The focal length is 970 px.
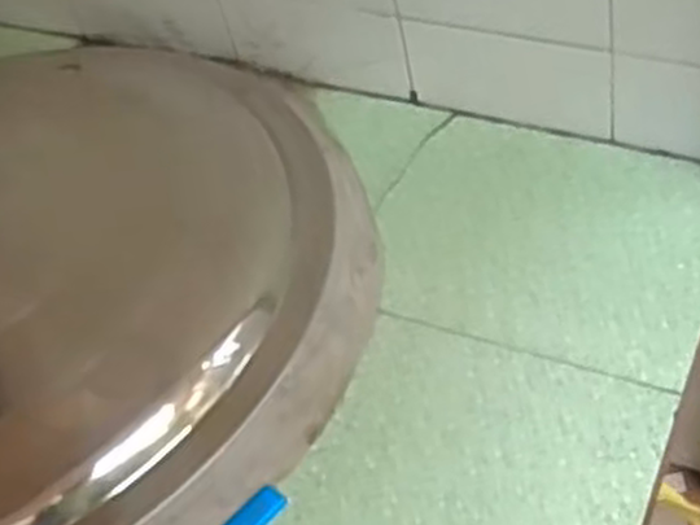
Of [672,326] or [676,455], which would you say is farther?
[676,455]

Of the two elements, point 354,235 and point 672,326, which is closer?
point 672,326

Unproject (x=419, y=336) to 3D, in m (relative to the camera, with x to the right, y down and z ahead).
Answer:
(0.068, 0.070, 0.928)

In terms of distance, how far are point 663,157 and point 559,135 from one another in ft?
0.403

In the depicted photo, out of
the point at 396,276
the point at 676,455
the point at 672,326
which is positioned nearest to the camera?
the point at 672,326

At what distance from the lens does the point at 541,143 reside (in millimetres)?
1075

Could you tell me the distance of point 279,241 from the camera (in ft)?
3.261

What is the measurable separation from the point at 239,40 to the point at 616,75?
48.7cm

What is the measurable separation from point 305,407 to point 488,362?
168 mm

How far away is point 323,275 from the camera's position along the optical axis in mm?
948

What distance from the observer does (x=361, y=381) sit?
35.58 inches

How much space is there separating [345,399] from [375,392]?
2.7 cm

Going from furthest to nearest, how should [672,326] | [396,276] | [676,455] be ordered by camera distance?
[676,455]
[396,276]
[672,326]

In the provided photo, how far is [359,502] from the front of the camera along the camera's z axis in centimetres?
82.5

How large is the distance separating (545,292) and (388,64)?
0.368 meters

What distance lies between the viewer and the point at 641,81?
97.9 cm

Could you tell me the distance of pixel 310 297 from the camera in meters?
0.935

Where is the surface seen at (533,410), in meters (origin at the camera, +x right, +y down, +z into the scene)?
(0.162, 0.130, 0.846)

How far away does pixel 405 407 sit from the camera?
87.8cm

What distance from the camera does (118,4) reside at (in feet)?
4.246

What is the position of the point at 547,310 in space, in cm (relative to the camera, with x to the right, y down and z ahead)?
(19.1, 4.6, 91.9)

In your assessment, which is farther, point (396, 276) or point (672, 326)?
point (396, 276)

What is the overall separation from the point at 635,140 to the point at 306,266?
0.389m
